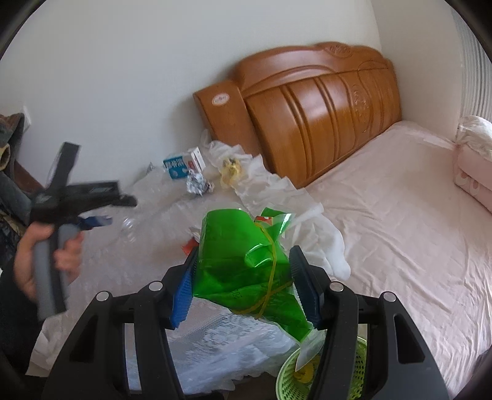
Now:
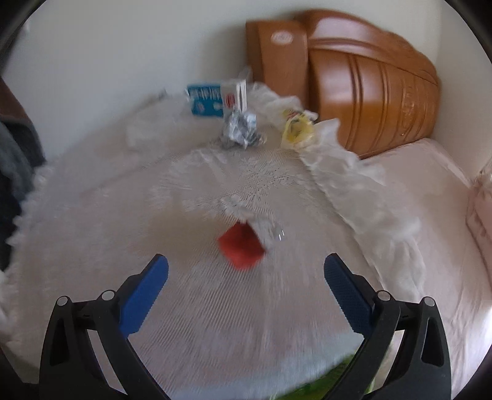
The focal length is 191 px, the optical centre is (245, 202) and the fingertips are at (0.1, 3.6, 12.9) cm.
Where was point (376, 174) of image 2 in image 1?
[285, 185]
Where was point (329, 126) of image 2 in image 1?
[255, 162]
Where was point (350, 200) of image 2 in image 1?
[263, 208]
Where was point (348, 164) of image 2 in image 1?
[269, 184]
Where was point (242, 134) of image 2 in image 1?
[197, 187]
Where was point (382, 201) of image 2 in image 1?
[286, 201]
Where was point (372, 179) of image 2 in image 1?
[281, 189]
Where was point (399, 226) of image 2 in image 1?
[301, 213]
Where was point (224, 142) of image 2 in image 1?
[190, 194]
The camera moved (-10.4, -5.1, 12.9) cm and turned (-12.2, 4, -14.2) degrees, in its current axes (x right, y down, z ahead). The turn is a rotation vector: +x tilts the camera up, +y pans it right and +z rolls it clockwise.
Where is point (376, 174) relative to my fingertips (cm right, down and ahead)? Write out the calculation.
Match in image 1: (285, 185)
Lens distortion: too large to triangulate
Depth by eye ≈ 19.7 cm
Right of the camera ≈ 16.5 cm
Down from the camera ≈ -3.6 cm
Offset = (right, down, depth) - fingertips = (16.5, -3.6, 19.7) - (0.1, 3.6, 12.9) = (16.4, -7.2, 6.8) cm
If I closed now, would that point be between the fingertips? no
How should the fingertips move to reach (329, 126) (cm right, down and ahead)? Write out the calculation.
Match in image 1: (255, 162)
Lens distortion: too large to triangulate
Depth by eye ≈ 25.8 cm
Right of the camera ≈ 13.0 cm
Down from the camera ≈ -11.9 cm
Offset = (right, down, depth) - fingertips = (13.0, -11.9, 25.8) - (0.1, 3.6, 12.9) = (12.9, -15.5, 12.9) cm
If I closed now, would that point be between the fingertips? no
